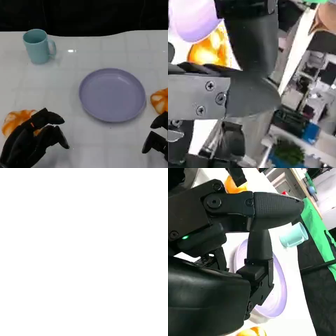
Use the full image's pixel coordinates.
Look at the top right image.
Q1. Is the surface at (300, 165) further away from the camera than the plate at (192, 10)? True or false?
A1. True

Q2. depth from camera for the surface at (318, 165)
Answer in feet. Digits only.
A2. 20

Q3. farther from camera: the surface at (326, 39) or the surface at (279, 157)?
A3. surface at (279, 157)

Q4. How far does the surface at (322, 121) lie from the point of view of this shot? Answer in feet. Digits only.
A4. 20

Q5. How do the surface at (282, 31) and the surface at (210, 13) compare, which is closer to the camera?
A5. surface at (210, 13)

